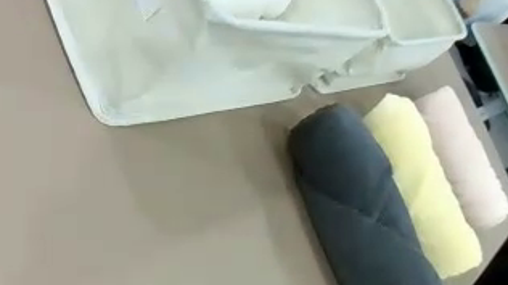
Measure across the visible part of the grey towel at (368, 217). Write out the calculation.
Real span: about 9.0 cm
Endpoints: (317, 240), (404, 202)
Span in the image = sqrt((404 - 317)^2 + (240 - 202)^2) = 95 px
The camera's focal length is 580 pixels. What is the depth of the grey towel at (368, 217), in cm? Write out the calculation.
Distance = focal length * real span / span in the image = 580 * 9.0 / 95 = 54.9 cm
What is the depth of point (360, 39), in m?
0.497
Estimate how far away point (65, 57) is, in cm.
42.7
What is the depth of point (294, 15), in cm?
60.0
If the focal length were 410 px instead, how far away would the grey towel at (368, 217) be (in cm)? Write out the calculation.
Distance = focal length * real span / span in the image = 410 * 9.0 / 95 = 38.8 cm
